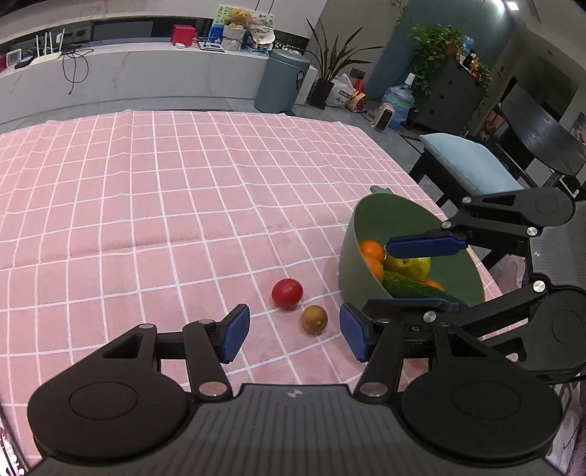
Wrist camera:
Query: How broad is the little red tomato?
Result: 30 millimetres
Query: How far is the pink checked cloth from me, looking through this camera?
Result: 288 millimetres
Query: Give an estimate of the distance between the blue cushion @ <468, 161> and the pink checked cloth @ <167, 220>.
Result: 750 millimetres
